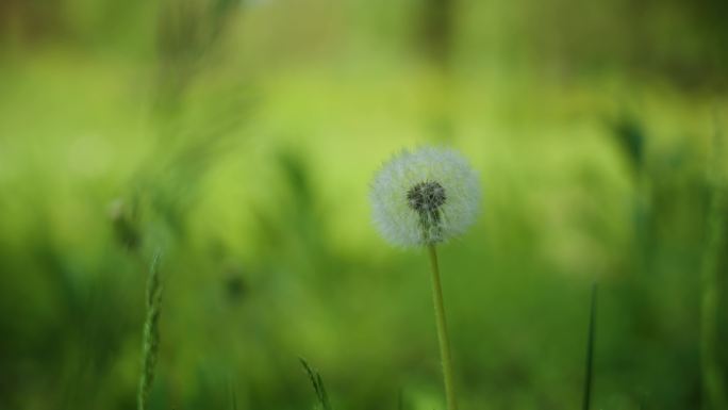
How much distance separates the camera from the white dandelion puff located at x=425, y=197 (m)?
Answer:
0.474 meters, roughly.
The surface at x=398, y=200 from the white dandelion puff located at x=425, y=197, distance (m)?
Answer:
My estimate is 0.014 meters.
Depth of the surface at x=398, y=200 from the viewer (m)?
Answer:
That's 0.483 meters.
